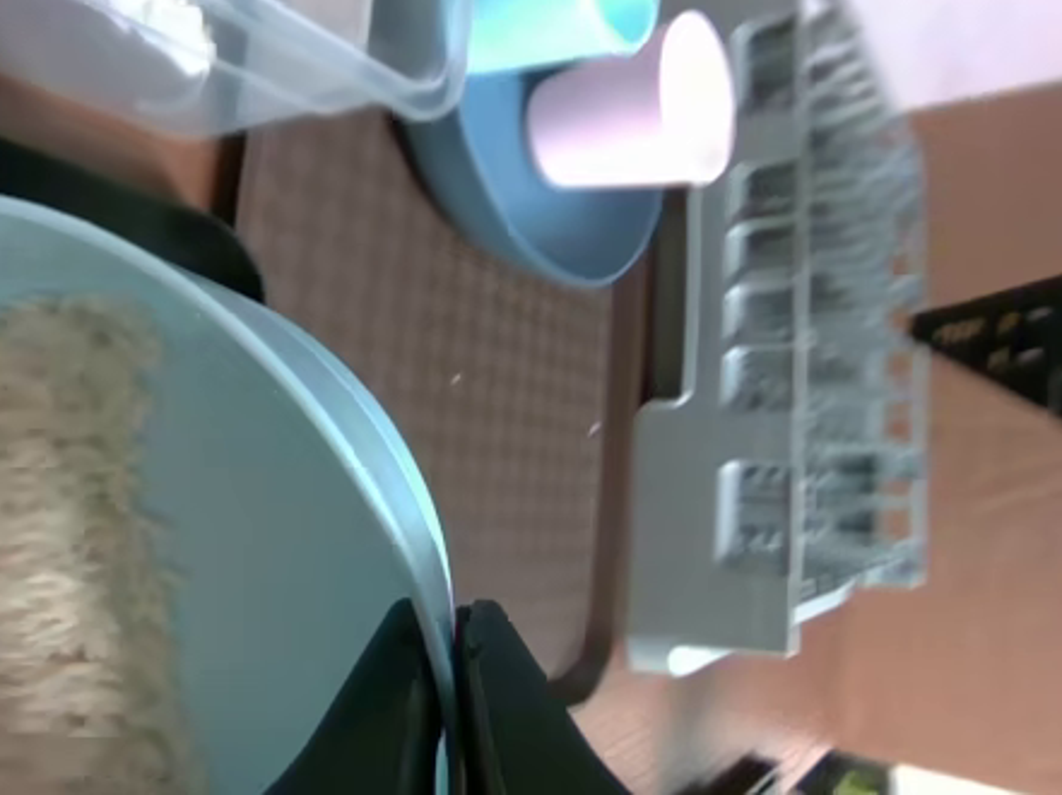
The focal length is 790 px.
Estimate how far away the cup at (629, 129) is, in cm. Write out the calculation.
Real size: about 10.1 cm
Endpoints: (540, 172), (734, 80)
Apparent size = sqrt((734 - 540)^2 + (172 - 80)^2) = 215 px
Distance from the camera = focal length * real size / apparent size = 790 * 10.1 / 215 = 37.1 cm
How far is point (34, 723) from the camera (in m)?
0.127
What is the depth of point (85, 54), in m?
0.192
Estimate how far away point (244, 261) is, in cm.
22.6
